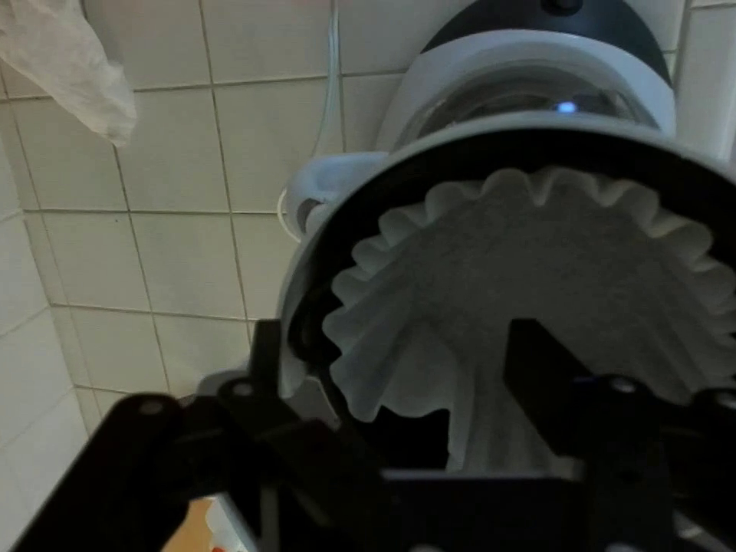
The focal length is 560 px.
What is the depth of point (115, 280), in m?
0.60
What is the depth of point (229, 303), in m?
0.56
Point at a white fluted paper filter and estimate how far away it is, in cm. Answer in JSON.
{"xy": [552, 246], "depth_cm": 20.6}
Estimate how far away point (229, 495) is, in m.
0.12
